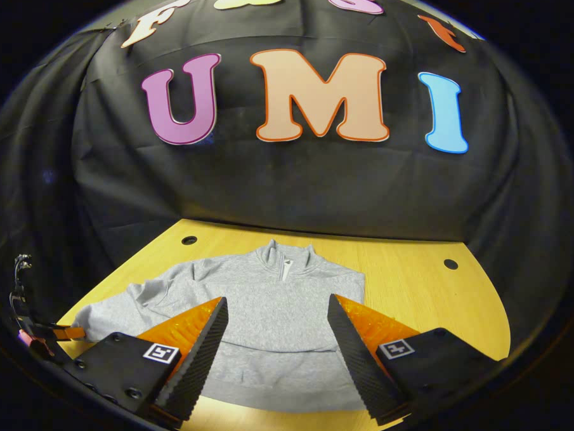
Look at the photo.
Which object has the greater depth, the spot at x=302, y=332 or the wooden table @ x=415, y=280?
(1) the spot at x=302, y=332
(2) the wooden table @ x=415, y=280
2
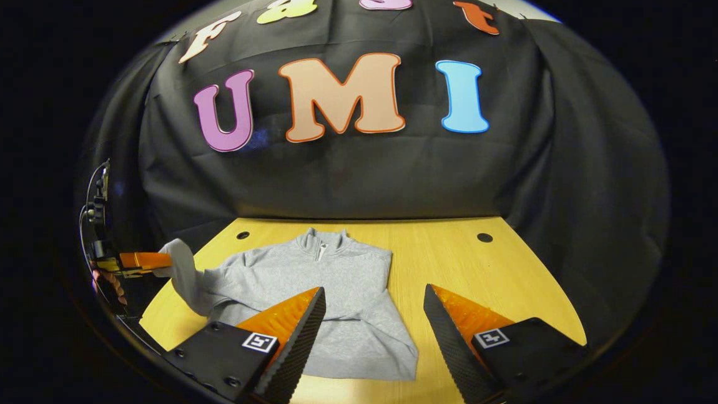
Which object has the greater depth, the grey quarter-zip sweatshirt @ x=341, y=289 or the spot at x=255, y=207?
(1) the spot at x=255, y=207
(2) the grey quarter-zip sweatshirt @ x=341, y=289
1
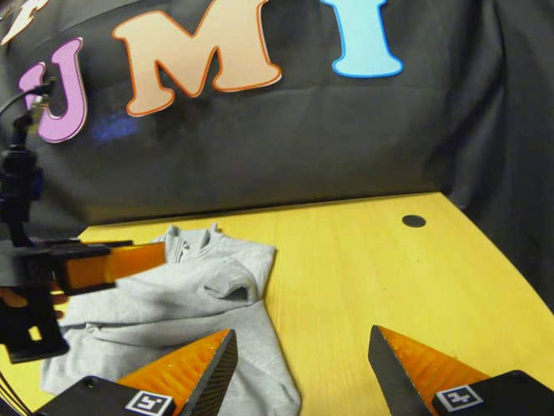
Which object has the greater depth, the sweatshirt @ x=183, y=307 or the spot at x=284, y=383?
(1) the spot at x=284, y=383
(2) the sweatshirt @ x=183, y=307
2
